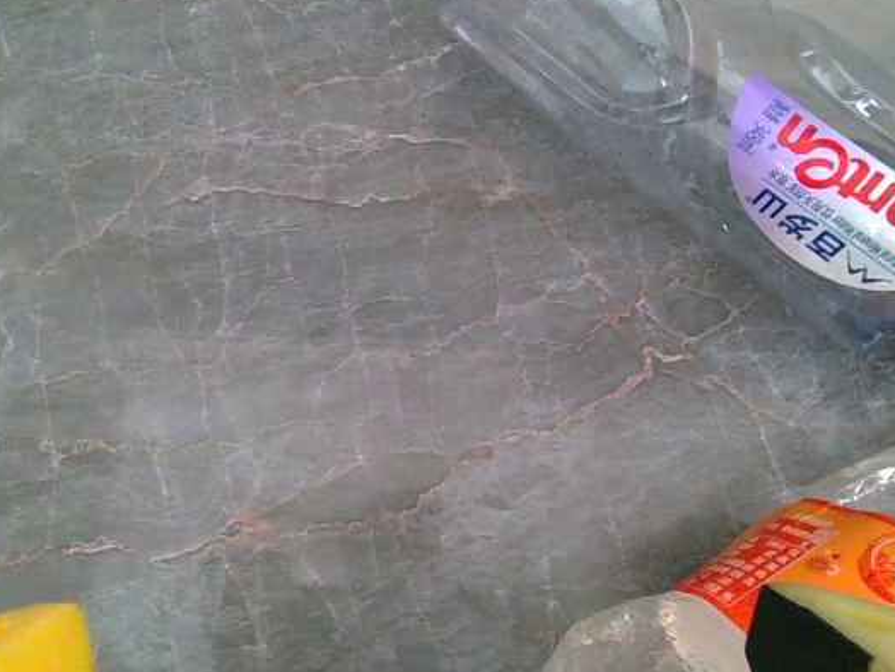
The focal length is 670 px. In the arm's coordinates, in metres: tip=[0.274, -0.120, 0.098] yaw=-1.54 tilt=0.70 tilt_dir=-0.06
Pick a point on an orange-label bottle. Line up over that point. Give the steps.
Orange-label bottle: at (673, 662)
Spot straight below the gripper: (395, 581)
Offset right in the image ≈ 0.056 m
Offset up in the image ≈ -0.015 m
Image right, in the arm's axes = (cos(yaw), sin(yaw)) = (cos(-1.54), sin(-1.54)) = (0.031, -1.000)
Image up, in the arm's axes = (-sin(yaw), cos(yaw)) = (1.000, 0.031)
Move = offset right × image right + offset up × image up = 0.056 × (0.031, -1.000) + (-0.015) × (1.000, 0.031) = (-0.013, -0.056) m
Goal = tip + move = (0.274, -0.120) + (-0.013, -0.056) = (0.261, -0.176) m
Distance to move = √((-0.013)² + (-0.056)²) = 0.057 m
Lined up to begin with (within 0.02 m)? 0.057 ≥ 0.02, so no
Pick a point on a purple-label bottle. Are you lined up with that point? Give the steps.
Purple-label bottle: at (793, 166)
Spot straight below the gripper: (395, 581)
Offset right in the image ≈ 0.092 m
Offset up in the image ≈ 0.095 m
Image right, in the arm's axes = (cos(yaw), sin(yaw)) = (cos(-1.54), sin(-1.54)) = (0.031, -1.000)
Image up, in the arm's axes = (-sin(yaw), cos(yaw)) = (1.000, 0.031)
Move = offset right × image right + offset up × image up = 0.092 × (0.031, -1.000) + 0.095 × (1.000, 0.031) = (0.098, -0.089) m
Goal = tip + move = (0.274, -0.120) + (0.098, -0.089) = (0.372, -0.209) m
Distance to move = √(0.098² + (-0.089)²) = 0.132 m
Lined up (within 0.02 m)? 0.132 ≥ 0.02, so no
